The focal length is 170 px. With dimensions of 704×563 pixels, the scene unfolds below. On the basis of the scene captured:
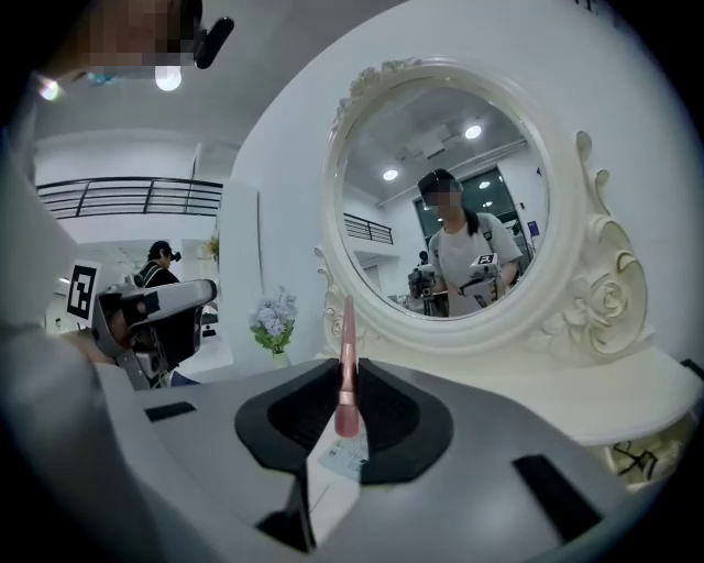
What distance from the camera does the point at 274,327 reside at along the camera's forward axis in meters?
0.377

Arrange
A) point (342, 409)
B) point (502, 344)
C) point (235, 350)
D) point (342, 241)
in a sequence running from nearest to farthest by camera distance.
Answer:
1. point (342, 409)
2. point (502, 344)
3. point (342, 241)
4. point (235, 350)

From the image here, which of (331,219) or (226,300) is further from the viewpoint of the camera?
(226,300)

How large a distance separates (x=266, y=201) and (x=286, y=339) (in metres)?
0.830

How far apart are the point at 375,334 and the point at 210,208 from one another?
12.304 ft

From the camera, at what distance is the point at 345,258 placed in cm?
41.7

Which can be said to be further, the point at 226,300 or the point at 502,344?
the point at 226,300

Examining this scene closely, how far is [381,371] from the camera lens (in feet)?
0.283

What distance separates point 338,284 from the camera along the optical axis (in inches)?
15.99

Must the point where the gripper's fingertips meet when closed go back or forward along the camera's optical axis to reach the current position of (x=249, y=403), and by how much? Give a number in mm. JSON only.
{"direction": "back", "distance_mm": 60}

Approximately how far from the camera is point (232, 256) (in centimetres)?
84.3

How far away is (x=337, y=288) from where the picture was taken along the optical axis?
41.7 centimetres

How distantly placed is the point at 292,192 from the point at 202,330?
77.88 inches

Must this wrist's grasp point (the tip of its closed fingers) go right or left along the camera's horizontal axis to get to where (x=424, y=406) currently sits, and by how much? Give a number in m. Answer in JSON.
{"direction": "right", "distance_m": 0.033}

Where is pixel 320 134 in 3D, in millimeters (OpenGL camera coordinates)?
(-123, 526, -490)

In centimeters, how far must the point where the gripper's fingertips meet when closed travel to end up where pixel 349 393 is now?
2.5

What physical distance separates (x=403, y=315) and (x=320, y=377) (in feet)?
0.861

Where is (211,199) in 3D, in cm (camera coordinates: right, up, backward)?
(-276.2, 153.0, -245.6)

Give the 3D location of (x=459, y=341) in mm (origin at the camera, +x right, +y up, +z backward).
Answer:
(163, -98, -224)

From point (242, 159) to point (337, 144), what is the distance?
223.2cm

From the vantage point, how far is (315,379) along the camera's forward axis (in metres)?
0.077

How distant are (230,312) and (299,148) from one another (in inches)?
35.10

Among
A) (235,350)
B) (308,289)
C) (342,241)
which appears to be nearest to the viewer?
(342,241)

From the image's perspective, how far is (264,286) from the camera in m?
0.920

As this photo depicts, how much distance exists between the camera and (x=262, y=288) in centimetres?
94.8

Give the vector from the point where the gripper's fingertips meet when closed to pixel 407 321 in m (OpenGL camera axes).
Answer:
(0.107, -0.028, -0.192)
